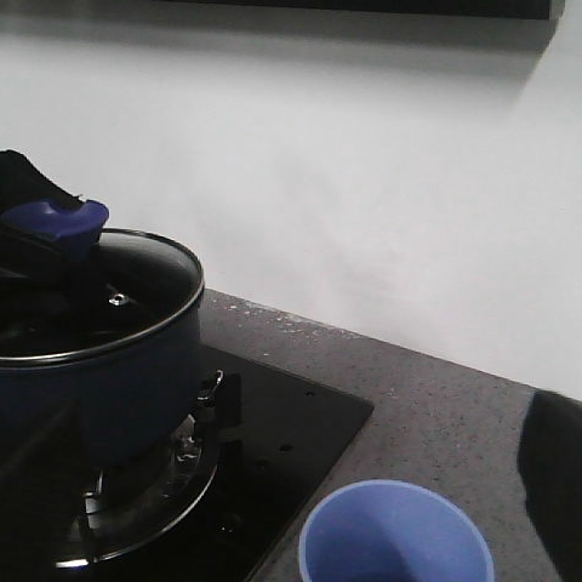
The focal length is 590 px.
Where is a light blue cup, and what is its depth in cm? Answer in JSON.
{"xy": [380, 530], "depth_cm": 30.0}
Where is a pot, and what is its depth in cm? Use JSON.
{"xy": [18, 348], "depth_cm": 31.3}
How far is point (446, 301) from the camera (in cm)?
53.8
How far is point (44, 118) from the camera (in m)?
0.702
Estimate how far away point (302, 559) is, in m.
0.251
